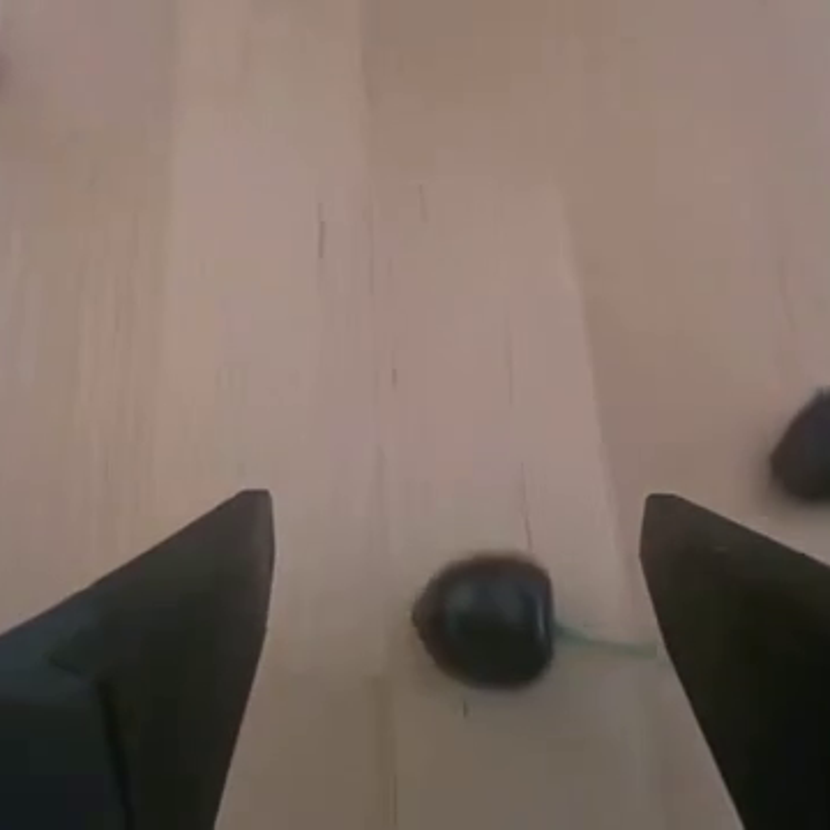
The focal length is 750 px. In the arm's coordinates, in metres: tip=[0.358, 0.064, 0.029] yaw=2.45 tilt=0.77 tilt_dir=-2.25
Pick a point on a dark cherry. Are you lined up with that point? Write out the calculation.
Dark cherry: pixel (485, 621)
Spot straight below the gripper: (458, 590)
Gap right in the picture ≈ 0.004 m
Gap up in the picture ≈ -0.005 m
Picture right, in the arm's axes = (cos(yaw), sin(yaw)) = (cos(2.45), sin(2.45)) = (-0.770, 0.638)
Picture up, in the arm's axes = (-sin(yaw), cos(yaw)) = (-0.638, -0.770)
Move = gap right · picture right + gap up · picture up = 0.004 · (-0.770, 0.638) + (-0.005) · (-0.638, -0.770) = (0.000, 0.006) m
New position = tip + move = (0.358, 0.064) + (0.000, 0.006) = (0.358, 0.070) m
Distance to move = √(0.000² + 0.006²) = 0.006 m
Lined up (within 0.02 m)? 0.006 < 0.02, so yes
